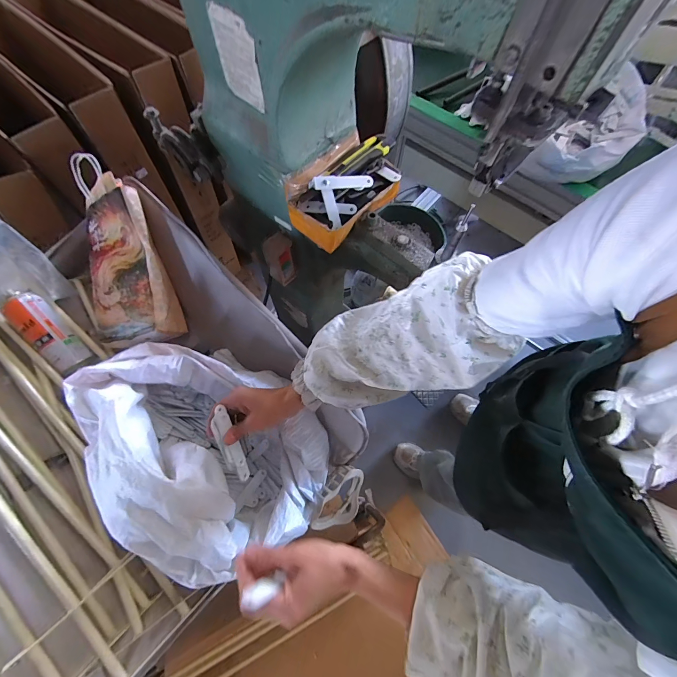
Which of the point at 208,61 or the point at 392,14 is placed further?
the point at 208,61

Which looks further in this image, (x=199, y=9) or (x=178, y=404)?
(x=178, y=404)

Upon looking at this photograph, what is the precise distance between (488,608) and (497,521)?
0.943ft

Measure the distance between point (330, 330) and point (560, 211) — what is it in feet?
2.41

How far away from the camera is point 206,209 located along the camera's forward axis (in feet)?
3.80

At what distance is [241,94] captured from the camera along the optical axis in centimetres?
46.0

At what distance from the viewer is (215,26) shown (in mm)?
403

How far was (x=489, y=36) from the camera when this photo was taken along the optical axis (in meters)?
0.24

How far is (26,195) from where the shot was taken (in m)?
0.76

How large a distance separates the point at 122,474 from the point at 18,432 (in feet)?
1.19

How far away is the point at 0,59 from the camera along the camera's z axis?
79.9 centimetres

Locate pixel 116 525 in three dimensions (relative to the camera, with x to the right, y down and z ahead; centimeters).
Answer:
(-28.0, 23.6, 40.2)

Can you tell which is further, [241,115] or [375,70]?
[375,70]

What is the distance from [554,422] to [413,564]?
0.88 meters

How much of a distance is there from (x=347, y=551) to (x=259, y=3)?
0.60 meters

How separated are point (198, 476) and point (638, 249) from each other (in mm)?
488

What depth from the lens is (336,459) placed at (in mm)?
553

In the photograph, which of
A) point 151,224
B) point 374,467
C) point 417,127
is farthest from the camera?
point 374,467

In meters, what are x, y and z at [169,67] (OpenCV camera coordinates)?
(-0.439, -0.703, 0.827)

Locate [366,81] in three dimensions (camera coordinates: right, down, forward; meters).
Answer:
(0.050, -0.455, 0.564)

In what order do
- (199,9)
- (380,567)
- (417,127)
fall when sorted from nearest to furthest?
(380,567)
(199,9)
(417,127)

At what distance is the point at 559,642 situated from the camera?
0.913ft

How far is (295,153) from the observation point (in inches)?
18.61
